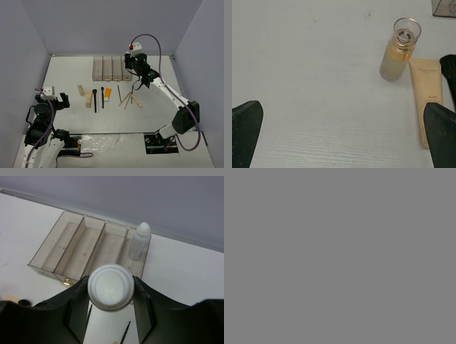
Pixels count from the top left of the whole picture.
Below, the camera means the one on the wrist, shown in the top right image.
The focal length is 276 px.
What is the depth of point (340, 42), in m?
0.46
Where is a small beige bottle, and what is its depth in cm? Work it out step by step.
Position in the image: (399, 50)
Opposite edges: (387, 44), (411, 54)
Size in pixels = sqrt((411 - 387)^2 + (54 - 44)^2) = 26 px
Real size ≈ 3.5 cm
Distance from the camera = focal length * real size / size in pixels = 276 * 3.5 / 26 = 37.2 cm
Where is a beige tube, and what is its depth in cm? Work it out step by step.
Position in the image: (427, 92)
Opposite edges: (416, 103), (443, 99)
Size in pixels = sqrt((443 - 416)^2 + (103 - 99)^2) = 27 px
Real size ≈ 3.9 cm
Distance from the camera = focal length * real size / size in pixels = 276 * 3.9 / 27 = 39.9 cm
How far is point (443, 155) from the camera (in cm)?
11.9
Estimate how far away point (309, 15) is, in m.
0.48
